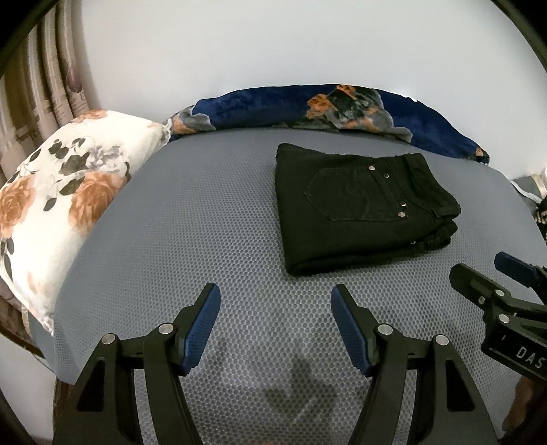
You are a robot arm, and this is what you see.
**Order pixel [429, 299] and pixel [387, 113] by distance to the camera: which is closest?**
Pixel [429, 299]

**Order pixel [181, 214] and pixel [323, 256] by distance to the camera: which is closest?**
Pixel [323, 256]

**Order pixel [222, 129] and pixel [375, 195] by distance to the camera: which is closest?**
Pixel [375, 195]

**camera to pixel [165, 103] distance pls
A rough figure will do.**
551 millimeters

**Using depth, how far is pixel [429, 299] from pixel [323, 256]? A rough figure will do.**
148 millimeters

**How far off is pixel [387, 113] from pixel [375, 195]? A rough figure will do.**
317 millimeters

